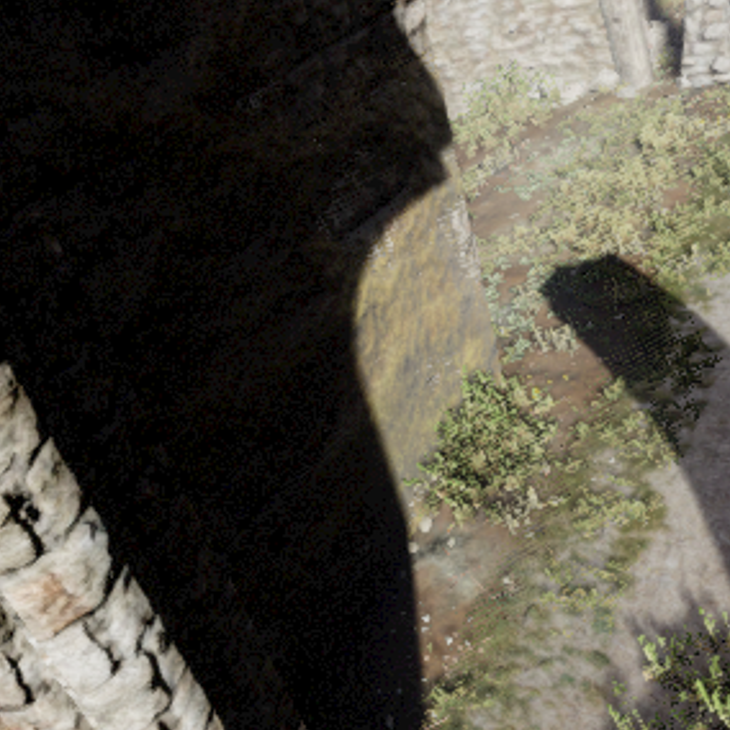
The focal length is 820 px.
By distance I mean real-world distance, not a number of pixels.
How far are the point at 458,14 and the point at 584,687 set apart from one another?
10.7 m

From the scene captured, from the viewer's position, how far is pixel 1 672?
197 cm

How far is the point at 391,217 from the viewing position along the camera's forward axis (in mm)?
6375

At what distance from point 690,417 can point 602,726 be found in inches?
110

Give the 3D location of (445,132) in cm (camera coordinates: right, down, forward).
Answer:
(70, -194, 678)

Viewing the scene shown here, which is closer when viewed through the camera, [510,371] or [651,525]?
[651,525]

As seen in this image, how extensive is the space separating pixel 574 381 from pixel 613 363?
0.43m

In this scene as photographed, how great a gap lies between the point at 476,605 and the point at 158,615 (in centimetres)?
471

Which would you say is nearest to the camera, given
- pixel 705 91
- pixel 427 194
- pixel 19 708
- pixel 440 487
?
pixel 19 708

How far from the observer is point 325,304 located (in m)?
5.89

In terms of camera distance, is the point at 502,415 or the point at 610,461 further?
the point at 502,415

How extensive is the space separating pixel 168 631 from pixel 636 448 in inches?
215

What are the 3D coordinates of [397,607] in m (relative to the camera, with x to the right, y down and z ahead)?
(0.29, 1.97, 6.74)

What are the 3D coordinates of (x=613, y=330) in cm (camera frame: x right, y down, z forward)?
(260, -37, 837)

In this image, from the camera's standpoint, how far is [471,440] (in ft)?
25.6

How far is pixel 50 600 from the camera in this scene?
189 cm

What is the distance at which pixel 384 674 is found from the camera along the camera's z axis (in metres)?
6.33

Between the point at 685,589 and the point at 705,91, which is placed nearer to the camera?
the point at 685,589

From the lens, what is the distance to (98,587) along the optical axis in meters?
1.97

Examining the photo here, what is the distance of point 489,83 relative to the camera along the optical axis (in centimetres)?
1229

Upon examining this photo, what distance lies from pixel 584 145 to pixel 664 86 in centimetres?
199

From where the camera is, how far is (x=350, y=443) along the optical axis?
20.9 ft

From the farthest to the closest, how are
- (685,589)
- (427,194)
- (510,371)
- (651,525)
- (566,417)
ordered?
(510,371)
(566,417)
(427,194)
(651,525)
(685,589)
